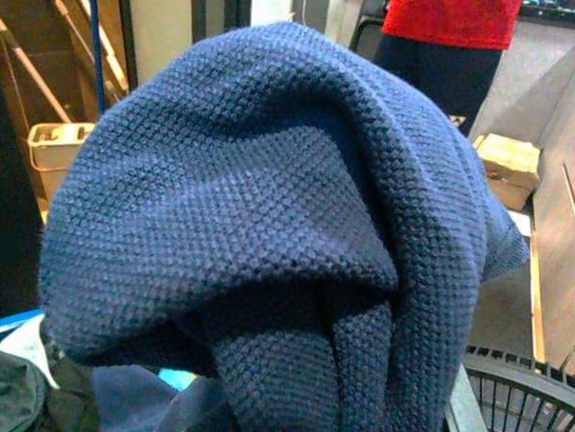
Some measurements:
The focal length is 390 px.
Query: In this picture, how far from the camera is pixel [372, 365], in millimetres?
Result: 59
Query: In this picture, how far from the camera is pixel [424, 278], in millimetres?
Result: 57
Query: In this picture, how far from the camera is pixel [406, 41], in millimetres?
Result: 1055
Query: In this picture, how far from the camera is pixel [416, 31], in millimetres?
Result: 1021
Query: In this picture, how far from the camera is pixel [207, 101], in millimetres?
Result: 61
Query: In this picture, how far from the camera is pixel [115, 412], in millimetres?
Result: 296
